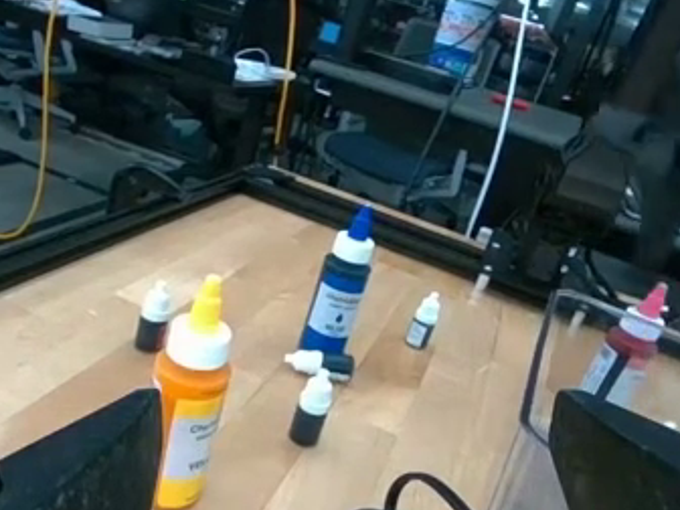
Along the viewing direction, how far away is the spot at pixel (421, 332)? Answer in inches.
The depth is 22.7 in.

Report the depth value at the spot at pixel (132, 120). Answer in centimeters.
The camera is 367.1 cm from the spot at pixel (132, 120).

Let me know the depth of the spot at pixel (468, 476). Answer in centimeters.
Roughly 42.3 cm.

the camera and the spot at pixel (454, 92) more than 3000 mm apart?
No

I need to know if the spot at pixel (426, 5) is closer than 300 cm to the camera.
Yes

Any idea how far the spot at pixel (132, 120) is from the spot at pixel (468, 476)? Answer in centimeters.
Best guess: 359.7 cm.

